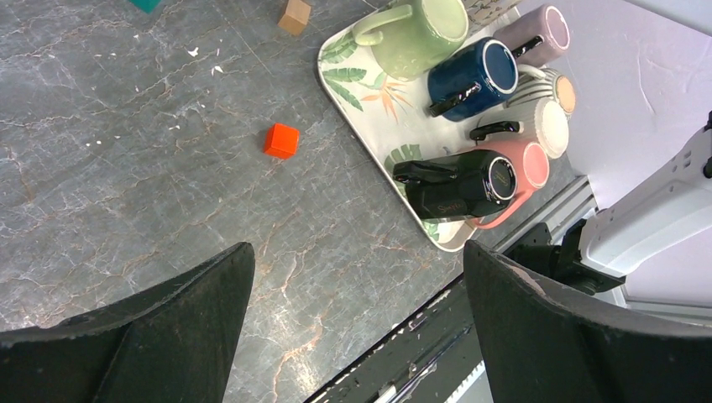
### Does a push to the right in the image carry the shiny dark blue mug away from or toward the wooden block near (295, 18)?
away from

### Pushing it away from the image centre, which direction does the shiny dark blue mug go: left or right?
right

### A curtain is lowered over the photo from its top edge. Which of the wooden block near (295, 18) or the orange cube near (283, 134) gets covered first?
the wooden block

